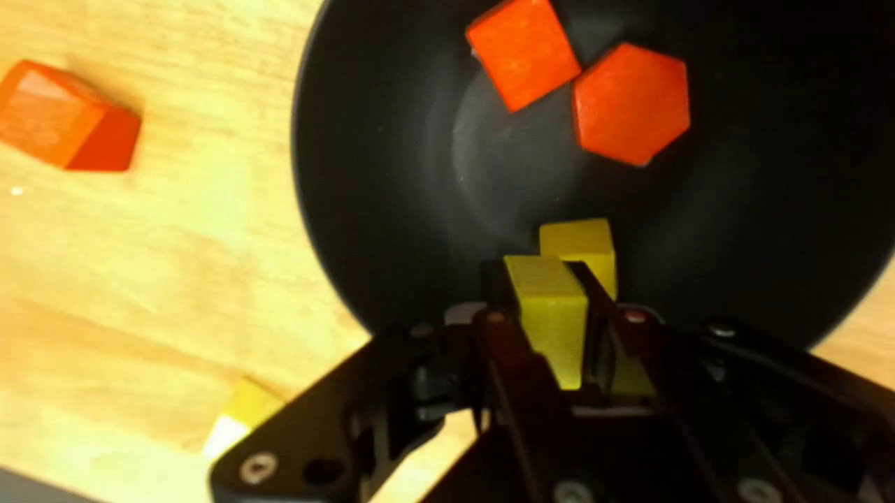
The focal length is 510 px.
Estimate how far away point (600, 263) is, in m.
0.186
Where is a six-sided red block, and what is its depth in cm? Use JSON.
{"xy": [633, 105], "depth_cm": 17.2}
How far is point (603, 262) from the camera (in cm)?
18.6
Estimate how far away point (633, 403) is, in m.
0.106
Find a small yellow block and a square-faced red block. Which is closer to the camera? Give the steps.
Small yellow block: at (552, 331), depth ≈ 13.8 cm
Square-faced red block: at (524, 55), depth ≈ 17.1 cm
Comparison: 13.8 < 17.1
Answer: small yellow block
